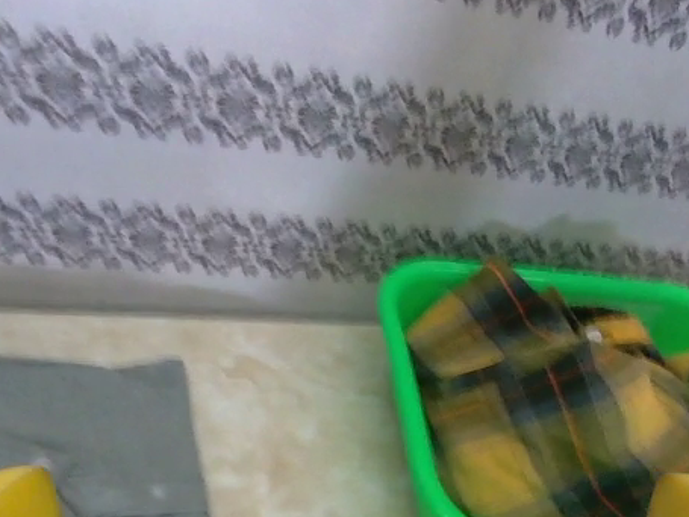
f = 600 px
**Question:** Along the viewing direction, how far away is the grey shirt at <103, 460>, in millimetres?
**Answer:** Approximately 389 millimetres.

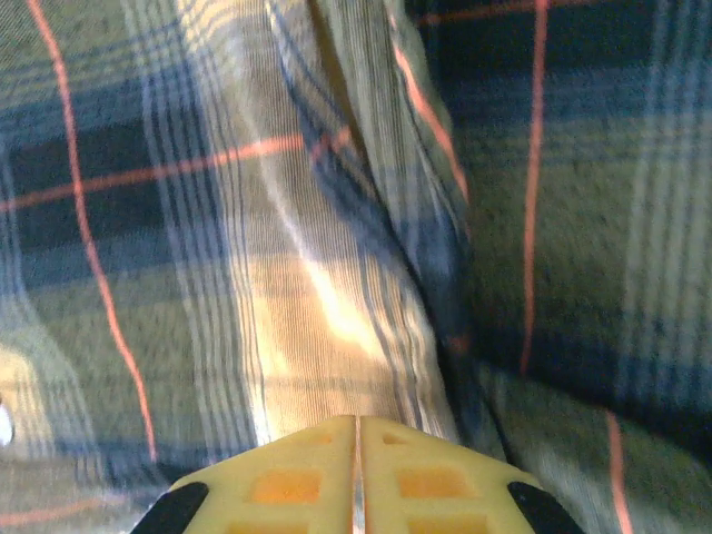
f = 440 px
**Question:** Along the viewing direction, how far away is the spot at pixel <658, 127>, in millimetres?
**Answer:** Approximately 86 millimetres.

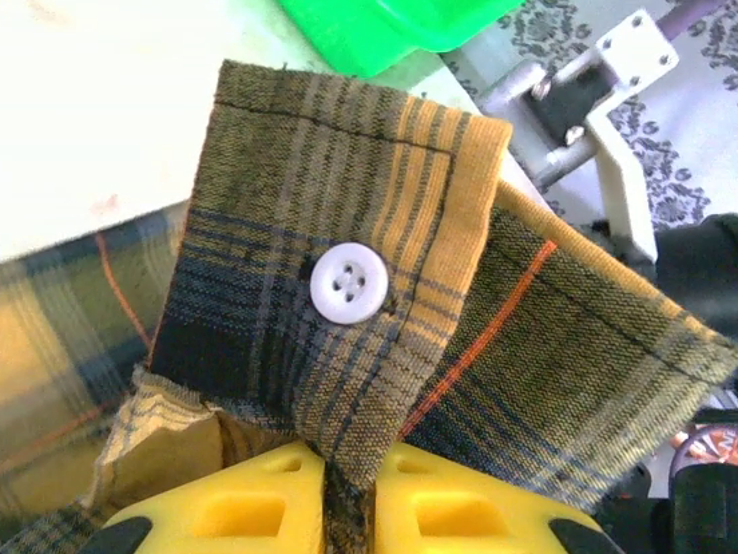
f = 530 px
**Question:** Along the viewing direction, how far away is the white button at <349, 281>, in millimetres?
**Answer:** Approximately 75 millimetres.

